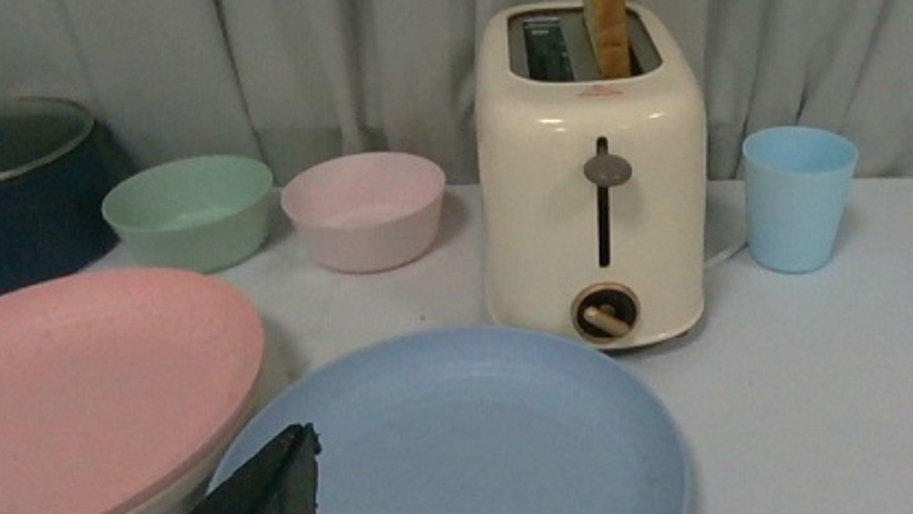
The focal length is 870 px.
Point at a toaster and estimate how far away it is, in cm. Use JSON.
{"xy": [591, 160], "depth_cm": 44.3}
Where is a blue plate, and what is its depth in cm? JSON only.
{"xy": [504, 475], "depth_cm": 43.8}
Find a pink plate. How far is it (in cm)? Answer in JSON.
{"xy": [72, 404], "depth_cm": 49.1}
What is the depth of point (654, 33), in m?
0.559
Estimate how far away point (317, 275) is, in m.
0.613
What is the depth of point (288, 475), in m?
0.091
